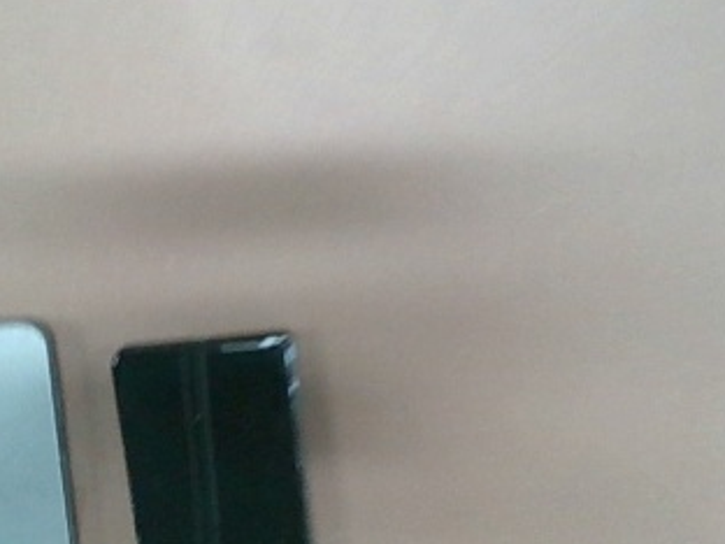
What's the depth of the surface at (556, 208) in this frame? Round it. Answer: Somewhere near 35 cm.
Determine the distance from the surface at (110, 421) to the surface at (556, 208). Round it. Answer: Around 20 cm.
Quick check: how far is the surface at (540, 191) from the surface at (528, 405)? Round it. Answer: My estimate is 9 cm.
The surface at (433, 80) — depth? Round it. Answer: Roughly 34 cm.
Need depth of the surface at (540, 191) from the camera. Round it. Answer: Maybe 35 cm.
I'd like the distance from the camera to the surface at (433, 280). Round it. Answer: Depth: 35 cm.
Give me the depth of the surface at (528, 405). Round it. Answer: Approximately 36 cm.
